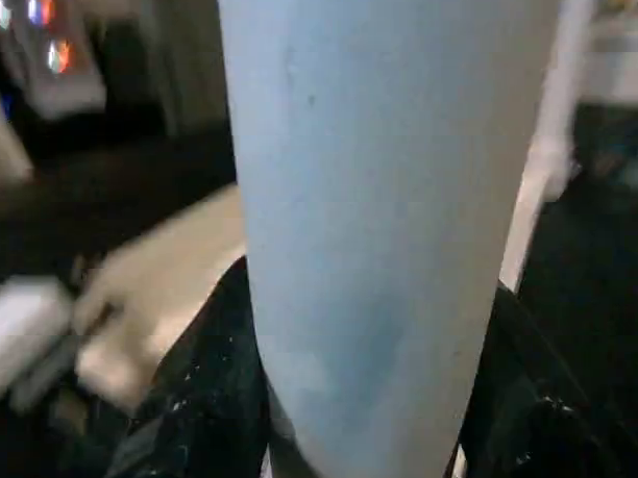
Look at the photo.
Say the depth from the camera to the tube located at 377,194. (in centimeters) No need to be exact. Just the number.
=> 5
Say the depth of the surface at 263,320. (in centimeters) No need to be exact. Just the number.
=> 6
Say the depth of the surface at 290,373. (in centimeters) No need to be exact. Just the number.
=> 6
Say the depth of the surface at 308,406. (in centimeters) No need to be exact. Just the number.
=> 7
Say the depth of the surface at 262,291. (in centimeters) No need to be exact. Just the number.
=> 6
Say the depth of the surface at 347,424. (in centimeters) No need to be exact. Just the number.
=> 6
